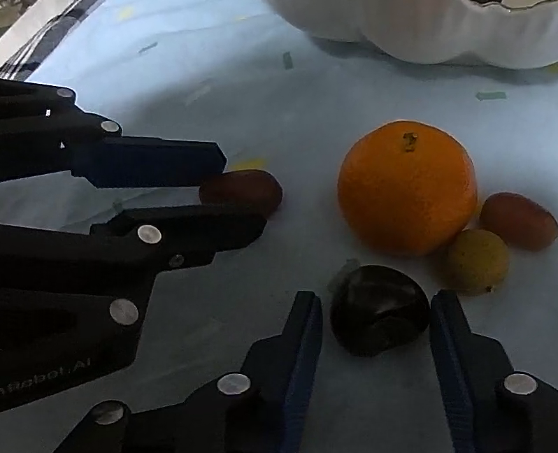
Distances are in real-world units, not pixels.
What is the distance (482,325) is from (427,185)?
0.05 meters

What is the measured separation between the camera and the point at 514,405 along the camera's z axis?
2.67 inches

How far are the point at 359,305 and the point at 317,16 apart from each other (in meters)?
0.12

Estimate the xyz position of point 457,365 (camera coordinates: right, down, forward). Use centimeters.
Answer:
(3.7, 3.1, 8.4)

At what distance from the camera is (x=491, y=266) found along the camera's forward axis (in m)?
0.12

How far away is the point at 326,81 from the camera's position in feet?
0.64

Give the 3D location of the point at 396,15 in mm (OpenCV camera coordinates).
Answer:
(40, -76, 137)

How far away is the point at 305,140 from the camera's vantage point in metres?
0.18

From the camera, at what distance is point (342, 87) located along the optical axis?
192 millimetres

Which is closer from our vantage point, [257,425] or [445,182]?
[257,425]

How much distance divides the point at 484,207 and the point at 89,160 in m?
0.14

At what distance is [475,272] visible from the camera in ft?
0.40

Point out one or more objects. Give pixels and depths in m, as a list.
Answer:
- white scalloped bowl (510, 27): 0.126 m
- tan fruit (478, 261): 0.121 m
- red date (242, 189): 0.157 m
- dark chestnut-like fruit (380, 319): 0.114 m

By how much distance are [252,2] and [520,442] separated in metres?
0.27

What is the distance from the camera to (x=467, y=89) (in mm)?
178

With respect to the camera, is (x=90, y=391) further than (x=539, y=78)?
No

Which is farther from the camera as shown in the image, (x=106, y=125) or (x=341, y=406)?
(x=106, y=125)

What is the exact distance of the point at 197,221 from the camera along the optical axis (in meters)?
0.13
